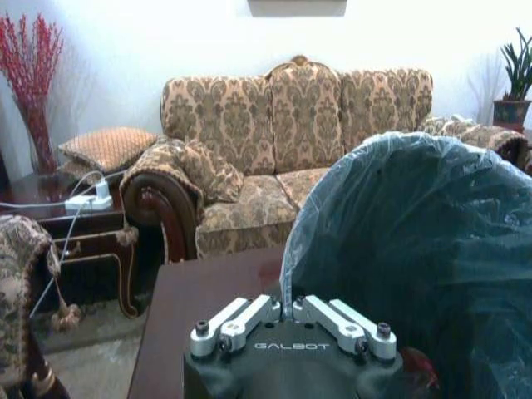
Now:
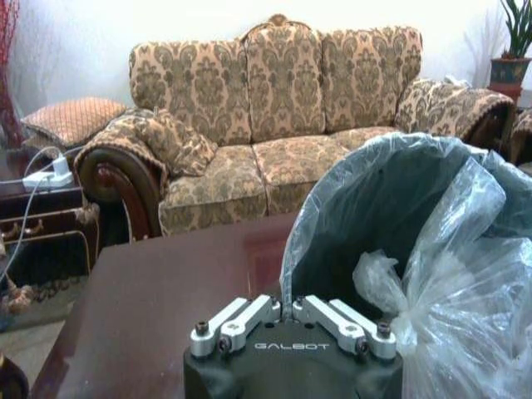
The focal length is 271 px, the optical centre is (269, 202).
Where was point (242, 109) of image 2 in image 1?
[267, 141]
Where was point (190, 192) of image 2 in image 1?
[227, 217]
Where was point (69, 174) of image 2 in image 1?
[109, 198]
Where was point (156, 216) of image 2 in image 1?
[193, 240]
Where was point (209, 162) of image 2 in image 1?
[240, 190]
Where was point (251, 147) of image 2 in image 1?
[275, 177]
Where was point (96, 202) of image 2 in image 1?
[136, 225]
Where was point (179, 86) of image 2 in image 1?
[209, 118]
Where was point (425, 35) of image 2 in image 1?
[434, 77]
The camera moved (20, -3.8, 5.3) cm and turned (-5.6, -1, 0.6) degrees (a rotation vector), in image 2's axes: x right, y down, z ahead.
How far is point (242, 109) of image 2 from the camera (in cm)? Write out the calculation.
Same point in image 1: (267, 141)
Lens distortion: small, but non-square pixels can throw off triangulation
Depth ≈ 183.6 cm
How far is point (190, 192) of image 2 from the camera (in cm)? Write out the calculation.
Same point in image 1: (227, 217)
Lens distortion: small
Corrected for the turn = (227, 217) rotated by (5.6, 1, -0.6) degrees = (232, 191)
Shift in x = 232 - 190 = 42 px
Pixels from centre = 232 - 269 = -37 px
Depth = (focal length · move right - pixels from centre · move ahead) / shift = (271 · 20 - (-37) · 5.3) / 42 = (5420 - (-196.1)) / 42 = 5616.1 / 42 = 133.7 cm
